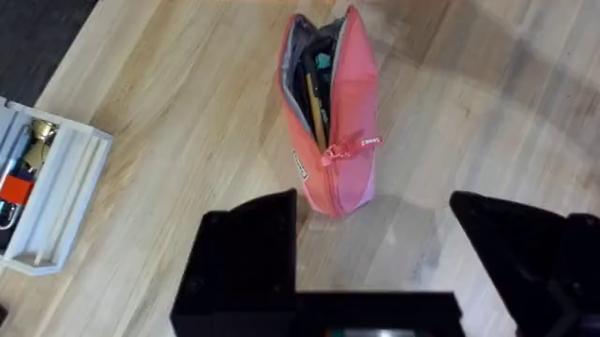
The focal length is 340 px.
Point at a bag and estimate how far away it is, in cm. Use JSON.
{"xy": [344, 103], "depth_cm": 34.9}
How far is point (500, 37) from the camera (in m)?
0.430
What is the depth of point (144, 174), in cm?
44.1
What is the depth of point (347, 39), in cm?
35.8
